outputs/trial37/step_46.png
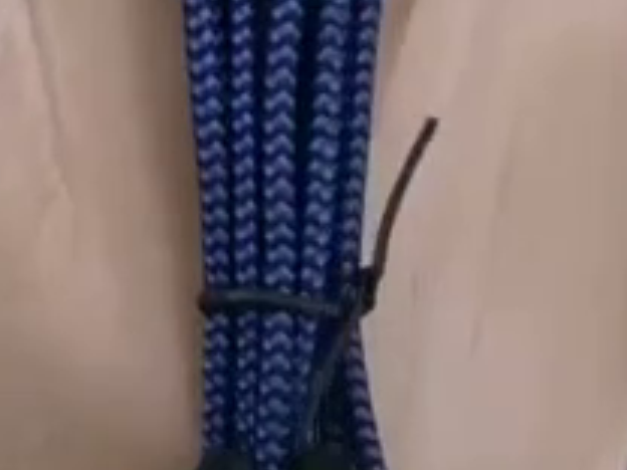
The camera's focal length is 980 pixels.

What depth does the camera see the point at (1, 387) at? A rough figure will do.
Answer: 8 centimetres
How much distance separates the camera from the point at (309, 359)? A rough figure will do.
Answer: 10 centimetres
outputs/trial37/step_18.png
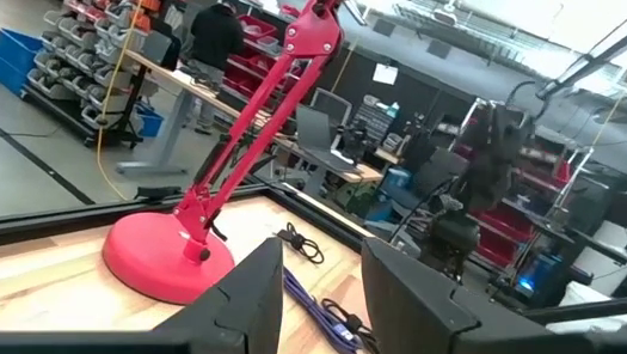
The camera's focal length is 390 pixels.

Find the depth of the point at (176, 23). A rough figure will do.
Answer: 300 centimetres
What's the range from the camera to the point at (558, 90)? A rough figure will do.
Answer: 459 centimetres
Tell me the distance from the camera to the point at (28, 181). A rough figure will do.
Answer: 200 centimetres
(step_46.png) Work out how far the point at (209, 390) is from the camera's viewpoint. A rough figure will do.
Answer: 10 centimetres
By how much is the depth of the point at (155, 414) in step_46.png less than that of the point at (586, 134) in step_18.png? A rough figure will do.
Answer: 438 centimetres
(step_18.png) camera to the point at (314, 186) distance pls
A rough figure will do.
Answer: 240 centimetres
